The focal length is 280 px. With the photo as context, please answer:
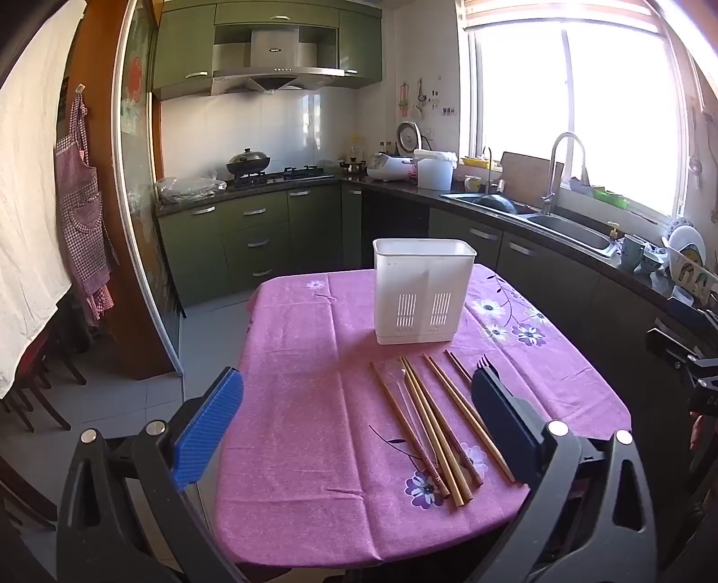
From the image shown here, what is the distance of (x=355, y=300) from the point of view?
1.830 ft

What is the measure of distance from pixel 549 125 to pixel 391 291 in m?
1.53

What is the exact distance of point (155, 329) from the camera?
1068 mm

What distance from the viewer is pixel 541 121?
1.06 m

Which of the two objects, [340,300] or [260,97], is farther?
[260,97]

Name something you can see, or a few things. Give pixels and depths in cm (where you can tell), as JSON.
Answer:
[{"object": "wok", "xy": [249, 162], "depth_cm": 159.6}, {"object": "purple flowered tablecloth", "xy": [305, 404], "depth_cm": 33.4}, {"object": "white slotted utensil holder", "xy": [424, 292], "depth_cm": 38.4}, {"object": "hanging apron", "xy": [83, 215]}]

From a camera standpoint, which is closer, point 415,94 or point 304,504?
point 304,504

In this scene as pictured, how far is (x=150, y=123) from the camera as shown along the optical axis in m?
1.17

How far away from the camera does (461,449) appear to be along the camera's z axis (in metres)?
0.27

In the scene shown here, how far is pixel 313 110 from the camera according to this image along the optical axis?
1.98 meters

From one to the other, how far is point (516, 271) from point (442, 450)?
82.0cm

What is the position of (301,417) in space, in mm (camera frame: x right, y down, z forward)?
(-68, 154, 315)

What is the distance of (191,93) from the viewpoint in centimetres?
138.0

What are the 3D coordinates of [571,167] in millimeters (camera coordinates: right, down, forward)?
(1115, -654, 989)

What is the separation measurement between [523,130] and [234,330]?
2167 mm

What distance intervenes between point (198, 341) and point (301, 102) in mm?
2024

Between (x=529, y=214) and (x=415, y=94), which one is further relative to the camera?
(x=415, y=94)

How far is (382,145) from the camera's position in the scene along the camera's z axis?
1.98m
